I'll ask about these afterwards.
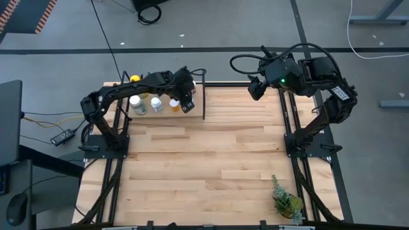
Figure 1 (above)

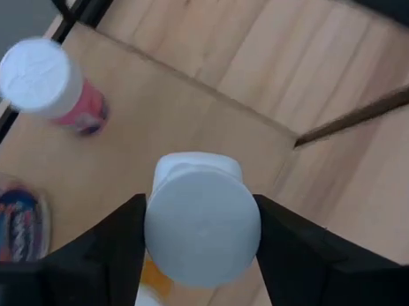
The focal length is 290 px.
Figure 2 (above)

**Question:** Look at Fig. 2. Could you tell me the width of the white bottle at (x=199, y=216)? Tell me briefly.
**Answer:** A gripper closing on the white bottle at (x=199, y=216) needs an opening of about 37 millimetres.

